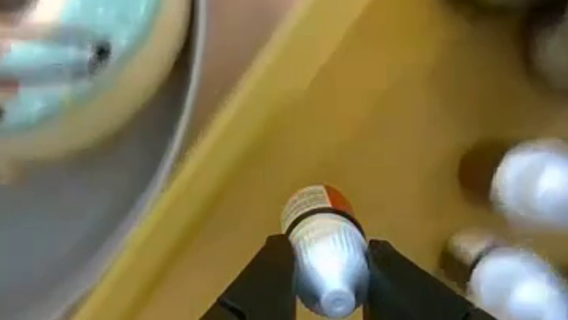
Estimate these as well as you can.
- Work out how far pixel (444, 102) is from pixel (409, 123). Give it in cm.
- 1.1 cm
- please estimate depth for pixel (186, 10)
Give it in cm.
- 12.0 cm
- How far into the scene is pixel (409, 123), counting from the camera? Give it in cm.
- 14.4 cm
